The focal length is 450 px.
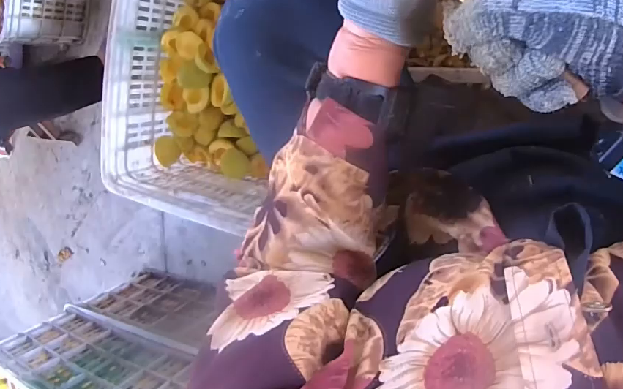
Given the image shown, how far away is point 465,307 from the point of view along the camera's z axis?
21.1 centimetres

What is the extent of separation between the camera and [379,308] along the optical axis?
26.4cm

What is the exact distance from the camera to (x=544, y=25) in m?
0.196

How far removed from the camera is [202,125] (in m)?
0.815

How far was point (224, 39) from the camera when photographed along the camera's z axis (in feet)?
1.348

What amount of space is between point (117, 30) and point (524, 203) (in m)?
0.668

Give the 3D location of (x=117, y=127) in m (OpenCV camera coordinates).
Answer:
(-0.342, -0.106, 0.734)

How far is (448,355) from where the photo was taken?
0.629 ft

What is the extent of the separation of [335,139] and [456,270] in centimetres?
11.5

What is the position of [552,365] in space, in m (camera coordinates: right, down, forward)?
(0.102, 0.080, 0.169)

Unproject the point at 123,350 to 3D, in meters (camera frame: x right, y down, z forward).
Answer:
(-0.365, 0.307, 0.778)

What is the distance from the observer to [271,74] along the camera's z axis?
39.7 centimetres

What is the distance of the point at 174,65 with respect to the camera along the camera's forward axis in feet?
2.509

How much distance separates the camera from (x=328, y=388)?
200mm
